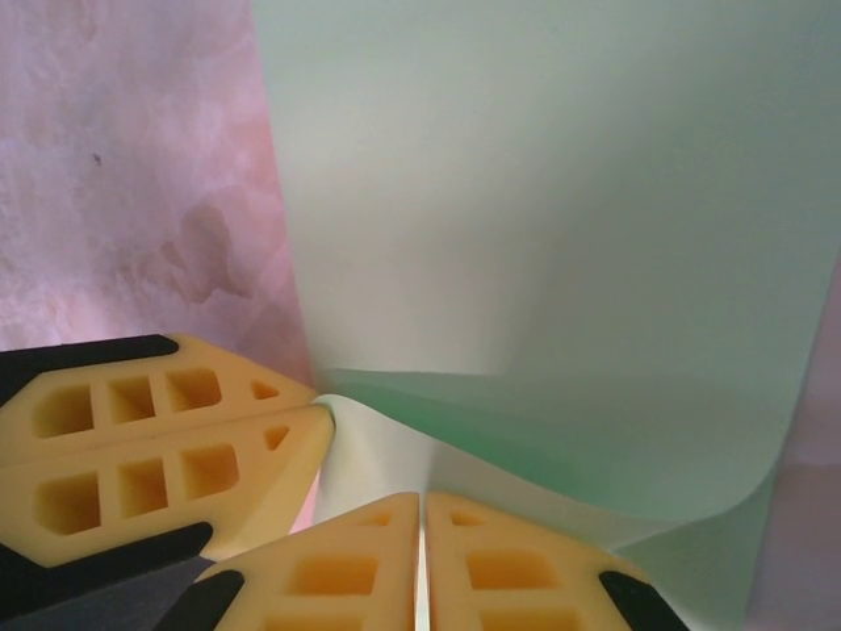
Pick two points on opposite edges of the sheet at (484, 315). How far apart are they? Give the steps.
Physical size ≈ 9.9 cm
Edges: (304, 315), (819, 315)
Size in pixels = 819 − 304 = 515 px
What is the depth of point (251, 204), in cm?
12.7
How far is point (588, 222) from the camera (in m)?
0.077
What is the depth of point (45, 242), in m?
0.227
